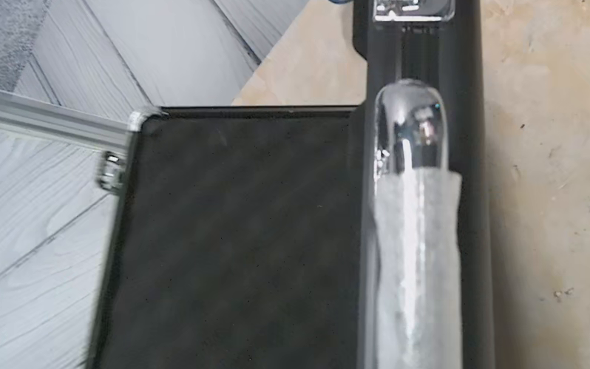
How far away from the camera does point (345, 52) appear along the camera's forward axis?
44.5 centimetres

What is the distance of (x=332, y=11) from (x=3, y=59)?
15.72 inches

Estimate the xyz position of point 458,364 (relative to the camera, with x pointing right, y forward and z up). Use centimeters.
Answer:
(2.7, 8.0, -2.7)

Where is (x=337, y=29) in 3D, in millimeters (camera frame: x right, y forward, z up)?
(43, 465, 138)

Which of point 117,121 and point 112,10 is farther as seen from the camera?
point 117,121

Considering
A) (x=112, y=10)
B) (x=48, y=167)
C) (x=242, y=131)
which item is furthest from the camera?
(x=48, y=167)

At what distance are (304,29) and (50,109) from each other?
1.185 feet

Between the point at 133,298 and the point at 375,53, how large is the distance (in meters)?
0.112

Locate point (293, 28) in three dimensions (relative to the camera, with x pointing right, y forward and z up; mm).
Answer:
(3, 541, 159)

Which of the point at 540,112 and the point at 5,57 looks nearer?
the point at 540,112

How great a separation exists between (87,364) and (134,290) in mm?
24

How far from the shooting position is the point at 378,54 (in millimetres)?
132

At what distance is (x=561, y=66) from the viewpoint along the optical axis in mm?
263

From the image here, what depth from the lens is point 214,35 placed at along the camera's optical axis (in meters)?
0.634

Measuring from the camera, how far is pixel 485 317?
0.355 feet

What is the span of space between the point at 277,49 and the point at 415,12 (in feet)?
1.455

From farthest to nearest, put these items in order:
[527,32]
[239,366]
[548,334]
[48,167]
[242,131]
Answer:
[48,167] → [527,32] → [548,334] → [242,131] → [239,366]

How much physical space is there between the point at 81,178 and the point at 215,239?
0.589m

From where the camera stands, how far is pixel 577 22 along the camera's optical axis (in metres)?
0.258

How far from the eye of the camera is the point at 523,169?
273 mm

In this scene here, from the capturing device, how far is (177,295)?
179 millimetres

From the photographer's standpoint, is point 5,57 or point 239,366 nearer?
point 239,366

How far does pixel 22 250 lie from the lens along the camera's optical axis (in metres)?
0.650
